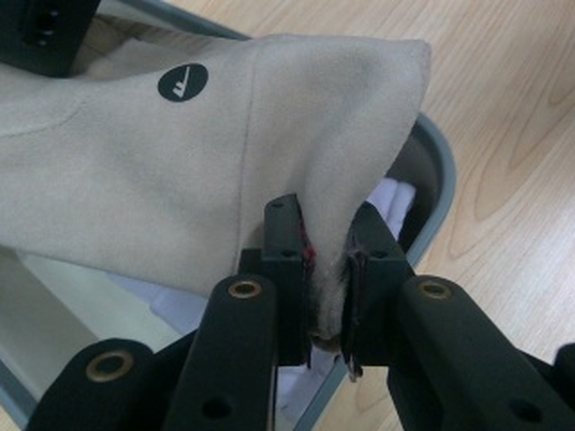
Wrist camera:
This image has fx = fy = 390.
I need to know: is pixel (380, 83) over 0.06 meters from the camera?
yes
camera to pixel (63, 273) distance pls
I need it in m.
approx. 0.269 meters
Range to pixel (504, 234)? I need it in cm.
approx. 22.3 centimeters
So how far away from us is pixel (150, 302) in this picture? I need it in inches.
approx. 9.5 inches
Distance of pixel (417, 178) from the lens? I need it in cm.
approx. 17.9 centimeters
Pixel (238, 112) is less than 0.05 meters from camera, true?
no
